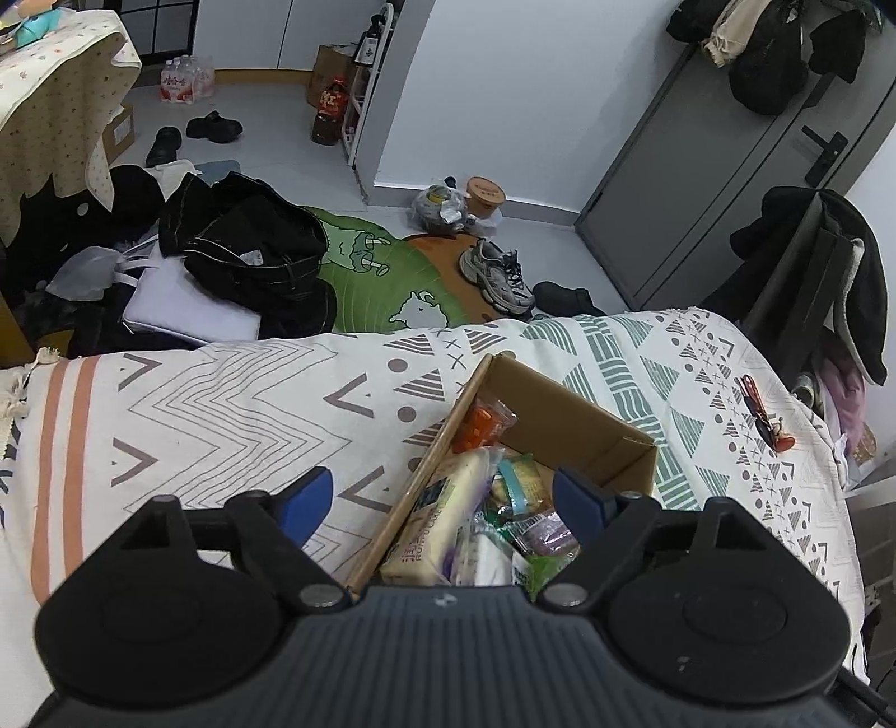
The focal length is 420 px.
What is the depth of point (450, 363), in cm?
39.1
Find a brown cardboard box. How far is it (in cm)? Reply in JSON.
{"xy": [331, 64], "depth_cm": 134.4}
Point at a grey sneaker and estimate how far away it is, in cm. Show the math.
Pixel: (493, 269)
Edges: (472, 246), (531, 308)
Span in the image = √((531 - 472)² + (308 - 246)²) = 86 px
True span ≈ 24.1 cm
Distance from the camera = focal length × true span / span in the image = 420 × 24.1 / 86 = 117.7 cm
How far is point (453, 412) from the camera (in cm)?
26.9
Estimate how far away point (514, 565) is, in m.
0.248
